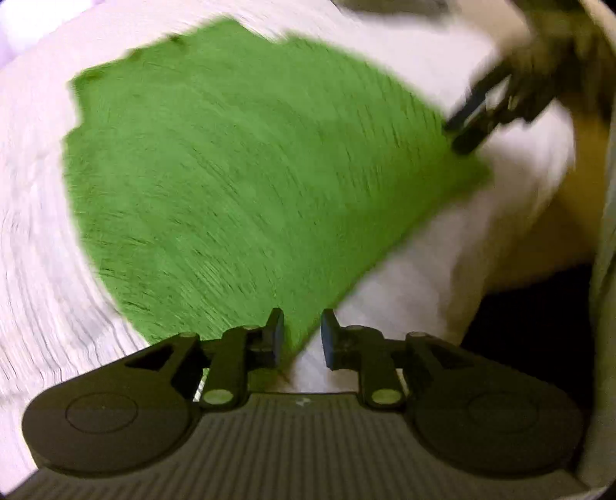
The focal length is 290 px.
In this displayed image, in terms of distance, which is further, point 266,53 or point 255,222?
point 266,53

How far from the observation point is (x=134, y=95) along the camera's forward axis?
0.276 meters

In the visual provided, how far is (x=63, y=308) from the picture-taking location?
0.184 meters

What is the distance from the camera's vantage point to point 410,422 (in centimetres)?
5.2

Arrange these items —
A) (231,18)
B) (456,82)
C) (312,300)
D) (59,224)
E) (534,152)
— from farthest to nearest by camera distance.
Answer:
(231,18)
(456,82)
(534,152)
(59,224)
(312,300)

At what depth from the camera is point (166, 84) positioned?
11.25 inches

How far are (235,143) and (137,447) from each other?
0.229 m

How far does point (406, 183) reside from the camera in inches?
8.91

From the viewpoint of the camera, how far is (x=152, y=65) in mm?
314

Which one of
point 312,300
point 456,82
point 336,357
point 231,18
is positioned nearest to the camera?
point 336,357

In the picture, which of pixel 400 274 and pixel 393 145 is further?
pixel 393 145

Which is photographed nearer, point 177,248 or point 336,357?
point 336,357

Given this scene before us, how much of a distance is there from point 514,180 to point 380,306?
234 millimetres

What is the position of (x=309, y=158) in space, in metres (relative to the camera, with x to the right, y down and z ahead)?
(0.005, -0.073, 0.226)

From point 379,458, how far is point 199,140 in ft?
0.828

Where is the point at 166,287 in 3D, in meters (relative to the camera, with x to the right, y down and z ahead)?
(-0.093, 0.026, 0.181)

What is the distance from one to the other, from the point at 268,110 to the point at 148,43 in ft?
1.293

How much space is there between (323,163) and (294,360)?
5.88 inches

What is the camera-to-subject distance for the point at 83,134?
24.9 cm

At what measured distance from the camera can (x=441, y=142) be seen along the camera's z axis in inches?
9.87

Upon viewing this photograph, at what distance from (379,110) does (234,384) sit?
0.275m

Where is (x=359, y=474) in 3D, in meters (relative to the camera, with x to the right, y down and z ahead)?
(0.010, 0.040, 0.040)

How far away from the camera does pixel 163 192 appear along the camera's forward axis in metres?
0.206
